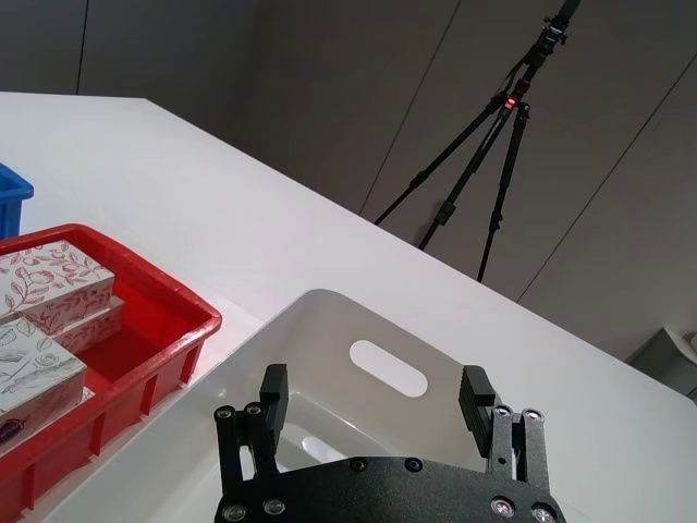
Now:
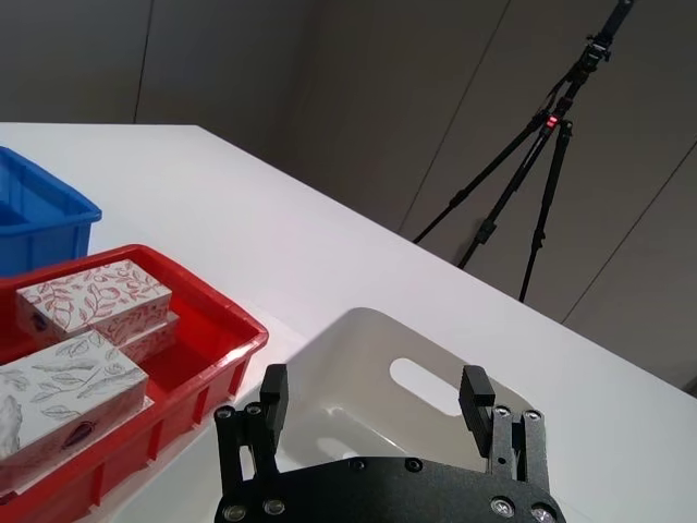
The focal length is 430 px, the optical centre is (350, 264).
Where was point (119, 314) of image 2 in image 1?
[53, 300]
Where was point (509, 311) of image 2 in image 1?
[467, 290]
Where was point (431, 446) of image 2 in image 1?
[392, 427]
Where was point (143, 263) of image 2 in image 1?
[81, 244]
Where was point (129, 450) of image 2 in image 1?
[65, 447]
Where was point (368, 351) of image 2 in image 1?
[327, 333]
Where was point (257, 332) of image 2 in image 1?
[210, 317]
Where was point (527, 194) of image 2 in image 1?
[486, 176]
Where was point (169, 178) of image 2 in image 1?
[114, 153]
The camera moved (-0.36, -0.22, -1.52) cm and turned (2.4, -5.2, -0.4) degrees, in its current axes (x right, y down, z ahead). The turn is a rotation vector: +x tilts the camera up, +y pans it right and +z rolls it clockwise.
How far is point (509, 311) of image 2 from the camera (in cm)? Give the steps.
Match in image 1: (467, 290)
Lens distortion: small
Corrected for the turn = (467, 290) rotated by (-2.4, 5.2, 0.4) degrees = (510, 310)
Disparity in x = 510 - 509 = 1 px, too small to triangulate
Depth ≈ 79.5 cm
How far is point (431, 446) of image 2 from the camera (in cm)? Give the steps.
Match in image 1: (392, 427)
Lens distortion: small
Corrected for the turn = (392, 427) rotated by (-2.4, 5.2, 0.4) degrees = (432, 451)
Disparity in y = 451 - 446 = 5 px, too small to triangulate
Depth ≈ 43.2 cm
